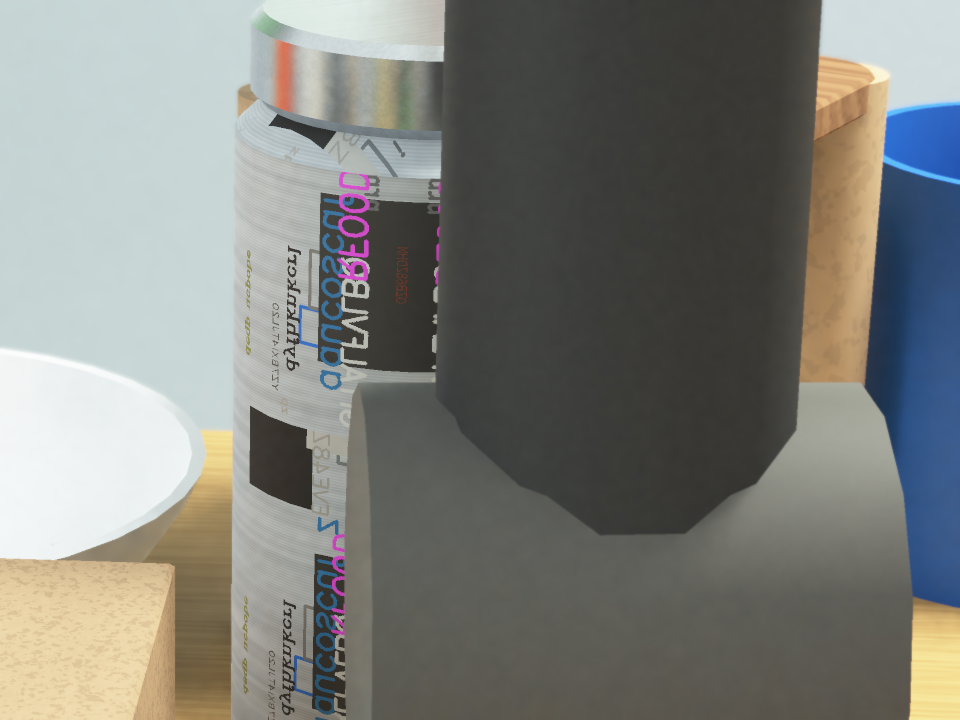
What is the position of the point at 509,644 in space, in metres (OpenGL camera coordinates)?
(0.004, -0.034, -0.346)

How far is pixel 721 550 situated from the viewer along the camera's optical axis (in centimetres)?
35.0

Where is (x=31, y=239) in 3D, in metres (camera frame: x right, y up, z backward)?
(-0.486, 0.131, -3.126)

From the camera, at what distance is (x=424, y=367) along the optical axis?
1.501 feet

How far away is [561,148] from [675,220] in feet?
0.05

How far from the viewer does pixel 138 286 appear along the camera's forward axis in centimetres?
297.8

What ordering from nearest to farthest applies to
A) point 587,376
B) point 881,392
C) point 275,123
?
point 587,376
point 275,123
point 881,392

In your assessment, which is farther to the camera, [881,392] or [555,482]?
[881,392]

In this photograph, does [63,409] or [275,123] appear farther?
[63,409]

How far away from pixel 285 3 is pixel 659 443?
15.2cm

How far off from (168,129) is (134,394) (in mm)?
2997

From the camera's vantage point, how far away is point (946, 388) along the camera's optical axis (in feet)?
2.03

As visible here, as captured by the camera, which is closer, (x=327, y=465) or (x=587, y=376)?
(x=587, y=376)

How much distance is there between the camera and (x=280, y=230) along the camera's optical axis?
46.0 cm

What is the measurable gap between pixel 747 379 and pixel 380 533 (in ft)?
0.16

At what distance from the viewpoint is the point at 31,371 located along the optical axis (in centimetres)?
65.4

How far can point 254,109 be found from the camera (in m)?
0.47

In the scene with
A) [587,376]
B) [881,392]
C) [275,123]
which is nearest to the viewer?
[587,376]

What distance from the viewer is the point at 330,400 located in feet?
1.52

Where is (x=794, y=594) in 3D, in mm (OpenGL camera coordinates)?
(38, -28, -349)

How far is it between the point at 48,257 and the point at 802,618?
2764 millimetres

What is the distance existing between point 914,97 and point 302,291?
351.6 centimetres

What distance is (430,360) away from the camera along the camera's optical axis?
1.500 feet
